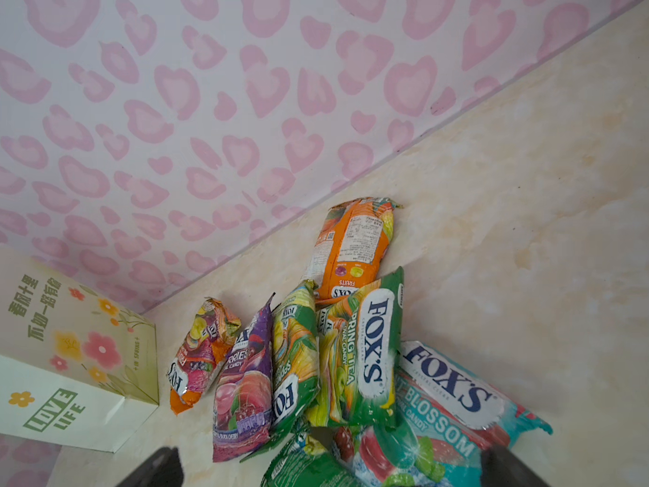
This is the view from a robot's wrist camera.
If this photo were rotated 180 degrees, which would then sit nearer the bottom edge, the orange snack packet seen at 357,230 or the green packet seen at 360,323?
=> the orange snack packet
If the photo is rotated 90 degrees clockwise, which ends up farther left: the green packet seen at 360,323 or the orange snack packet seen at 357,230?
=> the green packet
